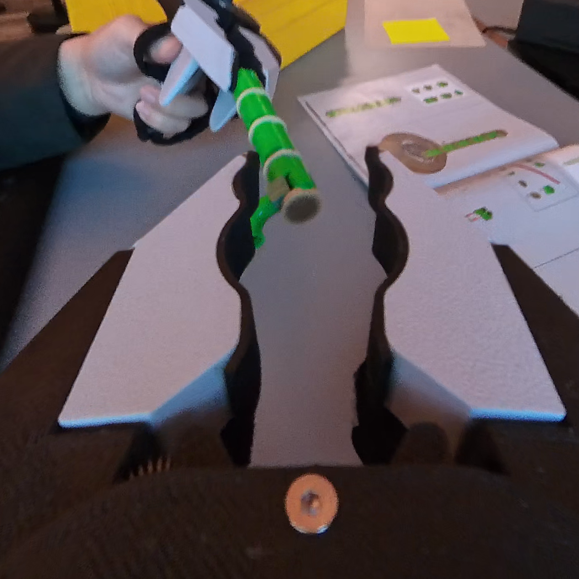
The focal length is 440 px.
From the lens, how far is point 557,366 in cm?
7.1

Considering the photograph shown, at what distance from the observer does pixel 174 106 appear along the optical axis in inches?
11.55

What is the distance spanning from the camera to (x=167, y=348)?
3.07 inches

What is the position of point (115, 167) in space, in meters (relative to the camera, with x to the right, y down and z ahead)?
(-0.155, -0.114, 0.394)

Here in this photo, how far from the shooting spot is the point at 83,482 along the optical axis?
0.064 m

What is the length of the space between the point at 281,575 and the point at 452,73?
520mm

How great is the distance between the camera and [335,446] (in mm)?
236

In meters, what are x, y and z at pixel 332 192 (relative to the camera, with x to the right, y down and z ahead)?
(0.035, -0.082, 0.349)

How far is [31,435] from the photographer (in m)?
0.069

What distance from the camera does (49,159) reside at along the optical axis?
38.3 centimetres

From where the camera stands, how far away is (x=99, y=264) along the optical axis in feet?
1.062

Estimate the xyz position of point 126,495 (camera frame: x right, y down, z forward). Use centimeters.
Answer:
(-1.8, 2.2, 5.9)

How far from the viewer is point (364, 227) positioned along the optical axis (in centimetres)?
32.2

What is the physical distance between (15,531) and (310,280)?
0.243 metres
